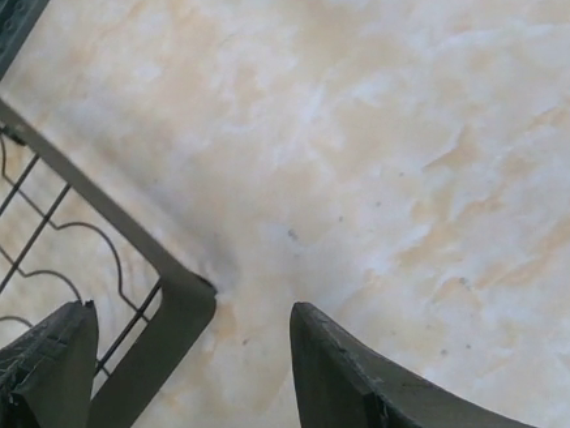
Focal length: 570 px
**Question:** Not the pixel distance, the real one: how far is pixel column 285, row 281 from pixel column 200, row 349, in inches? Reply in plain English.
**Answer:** approx 2 inches

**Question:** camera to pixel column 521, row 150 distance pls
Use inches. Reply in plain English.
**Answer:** It's 11 inches away.

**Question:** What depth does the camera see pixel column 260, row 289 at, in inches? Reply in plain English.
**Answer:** Around 12 inches.

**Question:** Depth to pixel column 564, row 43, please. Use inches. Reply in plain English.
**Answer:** 11 inches from the camera.

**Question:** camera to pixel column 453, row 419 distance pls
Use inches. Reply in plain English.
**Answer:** That's 3 inches.

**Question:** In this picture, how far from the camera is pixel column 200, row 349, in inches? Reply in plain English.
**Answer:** 12 inches, roughly.

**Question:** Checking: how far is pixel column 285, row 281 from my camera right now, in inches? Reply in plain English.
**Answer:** Close to 11 inches.

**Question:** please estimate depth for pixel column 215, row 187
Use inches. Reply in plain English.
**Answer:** That's 12 inches.

